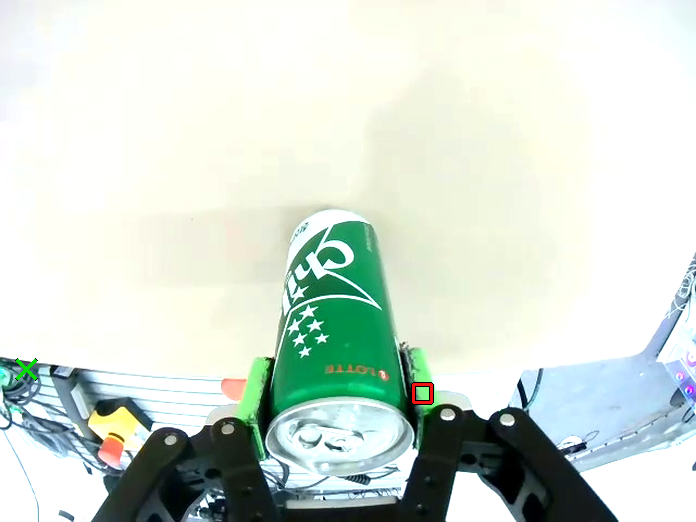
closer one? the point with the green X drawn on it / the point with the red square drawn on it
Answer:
The point with the red square drawn on it
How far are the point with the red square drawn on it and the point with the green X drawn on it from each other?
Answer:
660 millimeters
